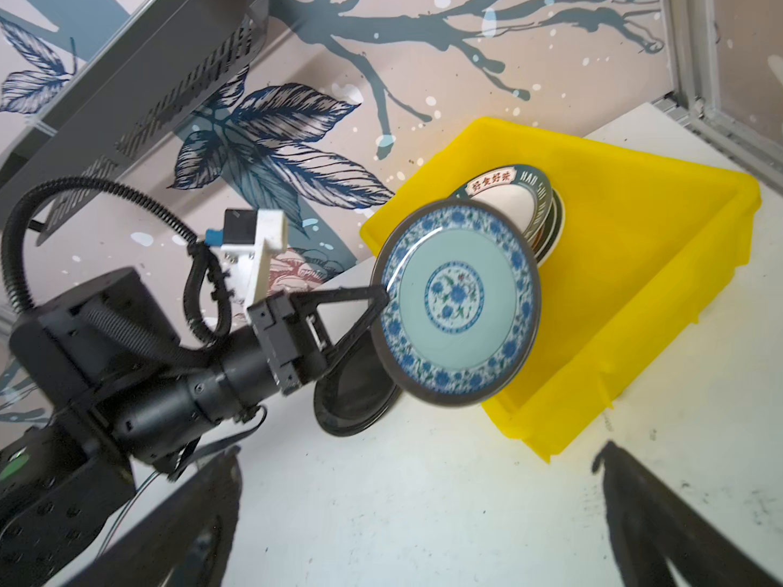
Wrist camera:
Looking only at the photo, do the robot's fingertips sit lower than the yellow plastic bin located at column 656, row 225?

yes

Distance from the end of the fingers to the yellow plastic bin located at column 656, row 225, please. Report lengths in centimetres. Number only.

34.9

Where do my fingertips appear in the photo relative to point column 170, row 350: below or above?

below

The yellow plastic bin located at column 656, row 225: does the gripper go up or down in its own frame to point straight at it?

down

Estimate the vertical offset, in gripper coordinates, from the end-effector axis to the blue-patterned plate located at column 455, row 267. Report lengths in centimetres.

down: 5.1

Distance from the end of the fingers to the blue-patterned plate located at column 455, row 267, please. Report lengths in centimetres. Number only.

20.7

